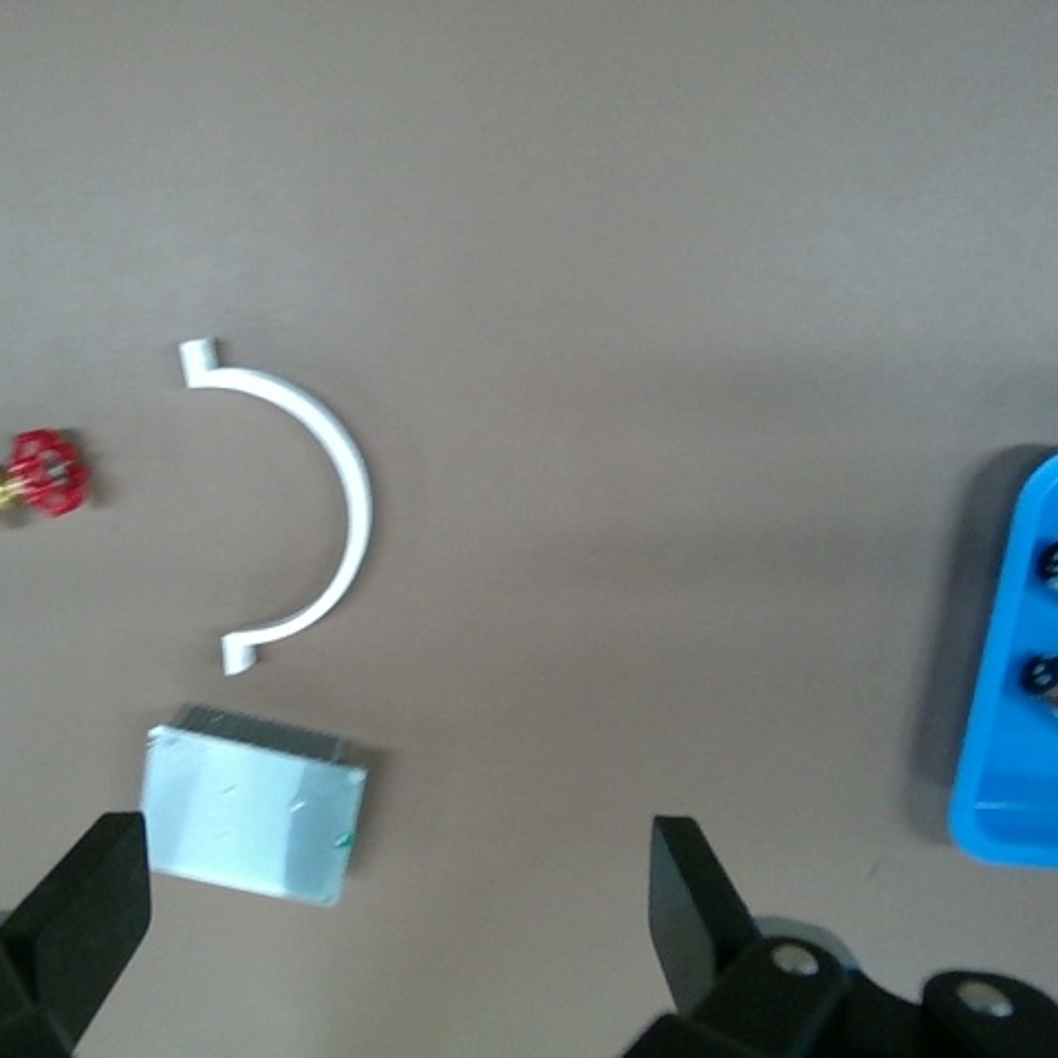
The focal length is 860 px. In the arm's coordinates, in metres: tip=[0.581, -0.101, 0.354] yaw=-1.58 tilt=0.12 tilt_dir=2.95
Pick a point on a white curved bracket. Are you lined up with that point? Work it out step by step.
White curved bracket: pixel (203, 369)
Where the gripper would land: (447, 519)
Offset right in the image ~ -0.134 m
Offset up in the image ~ 0.092 m
Image right, in the arm's axes = (cos(yaw), sin(yaw)) = (cos(-1.58), sin(-1.58)) = (-0.009, -1.000)
Image up, in the arm's axes = (-sin(yaw), cos(yaw)) = (1.000, -0.009)
Move = offset right * image right + offset up * image up = -0.134 * (-0.009, -1.000) + 0.092 * (1.000, -0.009) = (0.093, 0.133) m
Target = tip + move = (0.581, -0.101) + (0.093, 0.133) = (0.674, 0.032) m
Length of the move = sqrt(0.093**2 + 0.133**2) = 0.162 m
Lined up (within 0.02 m)? 0.162 >= 0.02, so no
